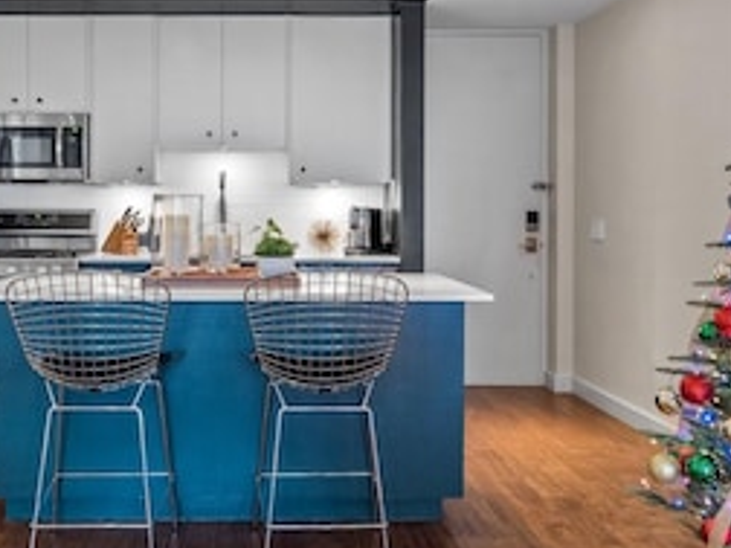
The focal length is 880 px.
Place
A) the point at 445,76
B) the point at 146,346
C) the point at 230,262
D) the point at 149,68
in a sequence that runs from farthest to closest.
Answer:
the point at 445,76, the point at 149,68, the point at 230,262, the point at 146,346

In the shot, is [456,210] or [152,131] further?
[456,210]

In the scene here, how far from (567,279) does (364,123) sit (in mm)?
1762

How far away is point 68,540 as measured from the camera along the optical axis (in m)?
3.14

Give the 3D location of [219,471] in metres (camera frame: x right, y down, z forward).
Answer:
(-0.55, 0.72, 3.27)

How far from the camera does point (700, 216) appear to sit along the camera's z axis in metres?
4.28

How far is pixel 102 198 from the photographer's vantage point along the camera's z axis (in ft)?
17.3

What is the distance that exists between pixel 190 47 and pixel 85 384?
285cm

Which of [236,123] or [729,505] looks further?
[236,123]

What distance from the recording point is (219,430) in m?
3.25

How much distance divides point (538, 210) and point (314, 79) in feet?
6.19

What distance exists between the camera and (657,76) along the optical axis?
4.69 m

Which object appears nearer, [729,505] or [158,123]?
[729,505]

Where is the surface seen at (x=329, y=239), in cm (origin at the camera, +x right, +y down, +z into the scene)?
(-24, -23, 539)

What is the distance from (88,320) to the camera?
290cm

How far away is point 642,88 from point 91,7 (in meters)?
3.15

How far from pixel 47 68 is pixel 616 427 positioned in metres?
3.85

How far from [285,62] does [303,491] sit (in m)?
2.75

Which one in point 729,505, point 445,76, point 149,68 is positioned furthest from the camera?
point 445,76

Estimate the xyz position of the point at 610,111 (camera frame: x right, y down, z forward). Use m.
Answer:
(1.43, -0.98, 5.27)

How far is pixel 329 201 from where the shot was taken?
5474 millimetres

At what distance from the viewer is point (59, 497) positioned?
3202 mm

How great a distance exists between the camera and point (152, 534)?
2998 millimetres
